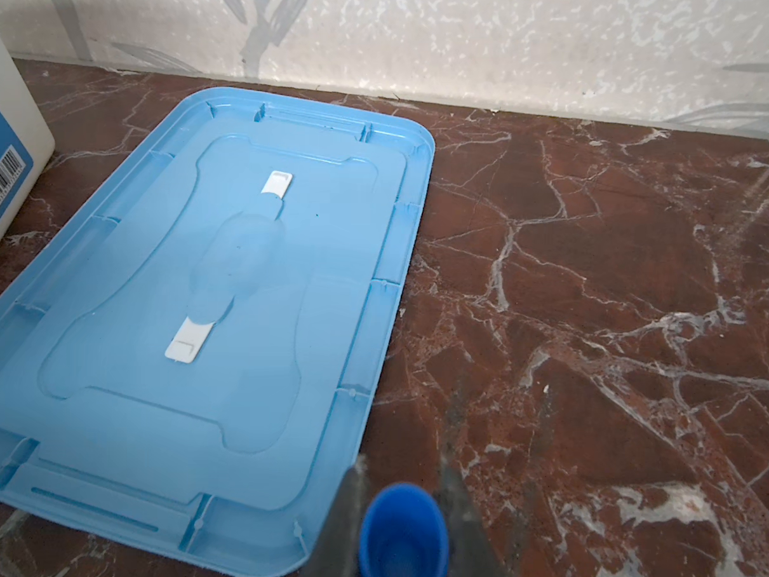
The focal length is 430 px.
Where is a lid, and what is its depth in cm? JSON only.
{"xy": [151, 399], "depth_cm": 25.1}
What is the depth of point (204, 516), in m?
0.214
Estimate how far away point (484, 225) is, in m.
0.349
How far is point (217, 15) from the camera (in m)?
0.460
